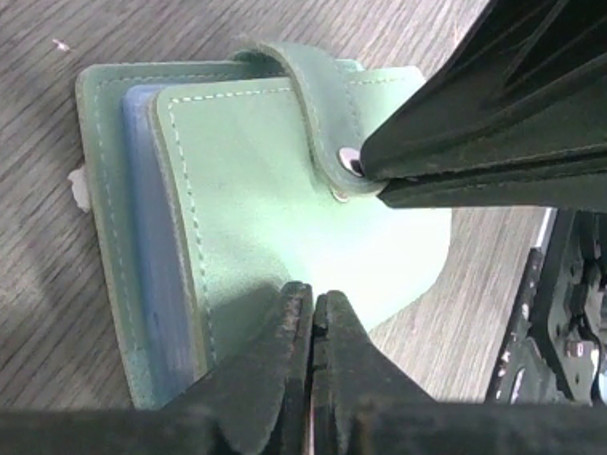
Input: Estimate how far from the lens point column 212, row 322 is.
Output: 0.130m.
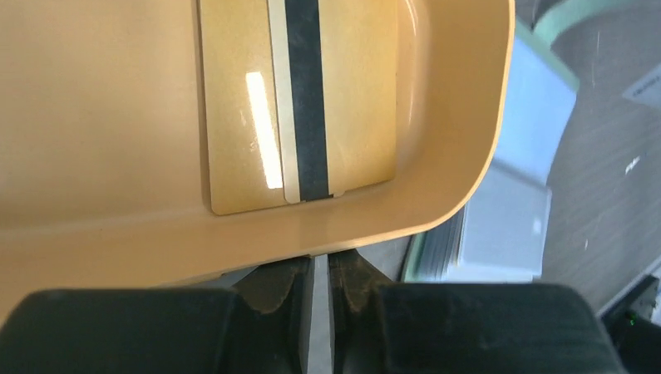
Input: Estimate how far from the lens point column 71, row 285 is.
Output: 0.093m.
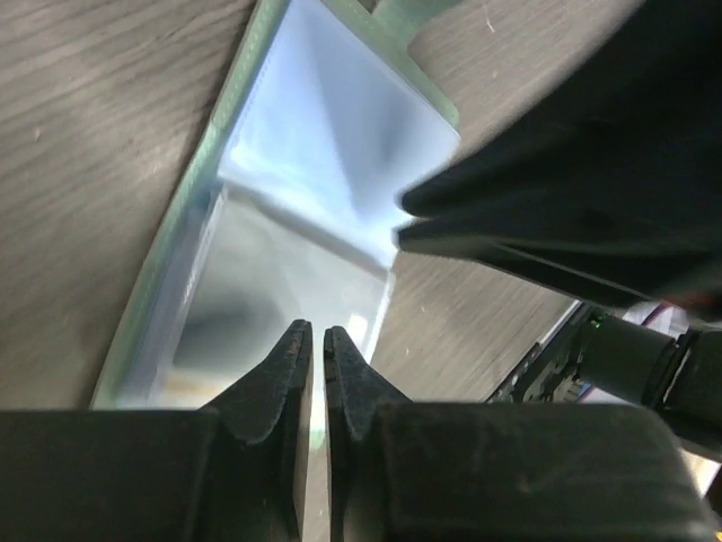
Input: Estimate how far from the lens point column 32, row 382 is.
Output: 0.125m.
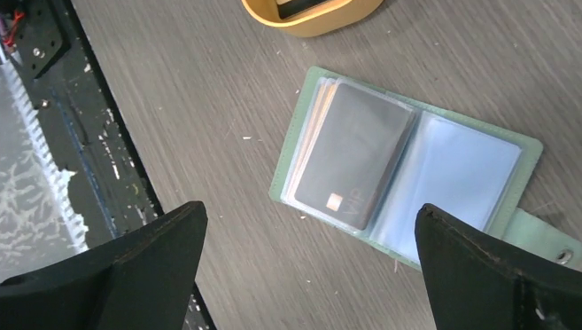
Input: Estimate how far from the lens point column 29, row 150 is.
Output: 0.450m.
